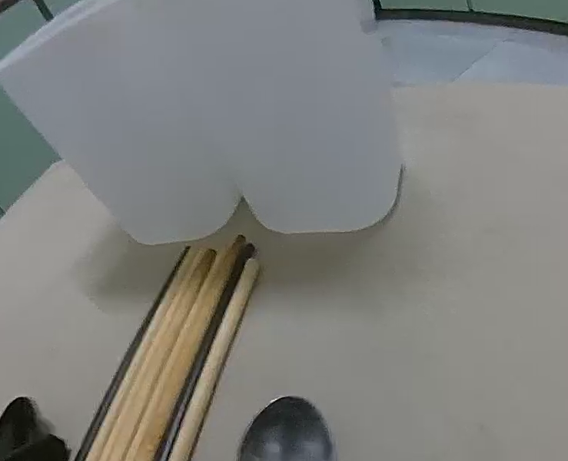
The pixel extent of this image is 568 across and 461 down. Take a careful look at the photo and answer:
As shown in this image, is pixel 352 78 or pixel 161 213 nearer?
pixel 352 78

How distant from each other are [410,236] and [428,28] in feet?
6.436

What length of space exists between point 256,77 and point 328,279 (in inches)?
3.21

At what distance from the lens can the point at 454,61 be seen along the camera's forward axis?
1504mm

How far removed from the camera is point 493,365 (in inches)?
5.17

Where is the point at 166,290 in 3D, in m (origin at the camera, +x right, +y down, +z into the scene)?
(-0.053, 0.026, 0.209)

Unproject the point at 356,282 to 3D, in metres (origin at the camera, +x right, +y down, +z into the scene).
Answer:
(0.027, 0.019, 0.176)

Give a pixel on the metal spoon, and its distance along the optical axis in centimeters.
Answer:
[287, 460], 12.6 centimeters

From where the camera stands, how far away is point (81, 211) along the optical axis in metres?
0.316

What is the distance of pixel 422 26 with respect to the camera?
1888 mm

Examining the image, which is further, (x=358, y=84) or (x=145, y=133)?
(x=145, y=133)

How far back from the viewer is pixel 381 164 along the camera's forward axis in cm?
18.7

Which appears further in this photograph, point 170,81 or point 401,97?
point 401,97

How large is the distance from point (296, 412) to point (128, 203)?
12.8cm

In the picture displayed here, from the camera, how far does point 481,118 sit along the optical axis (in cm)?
23.6

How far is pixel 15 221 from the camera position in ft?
1.209

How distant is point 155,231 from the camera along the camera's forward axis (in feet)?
0.740

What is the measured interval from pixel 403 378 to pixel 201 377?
7.3 cm
